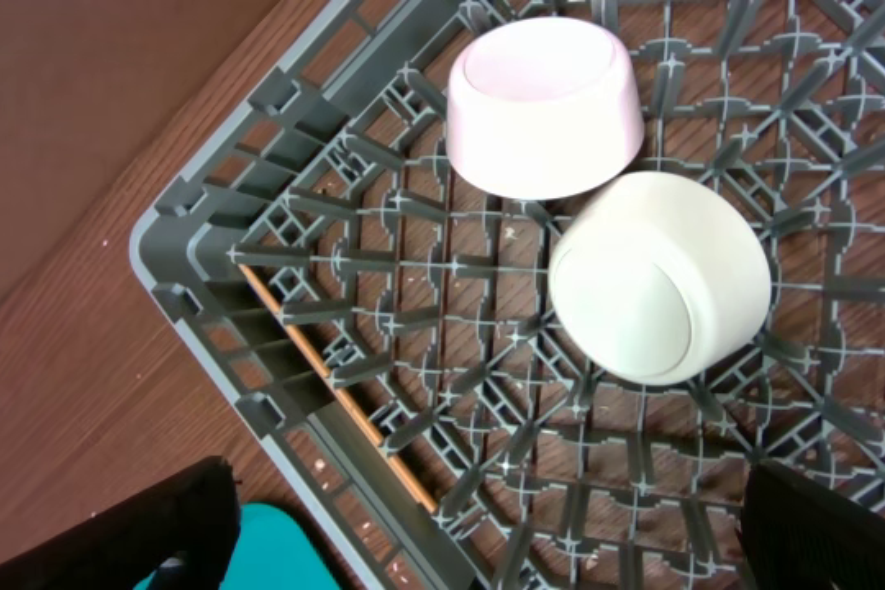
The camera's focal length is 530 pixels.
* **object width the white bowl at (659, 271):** 11cm
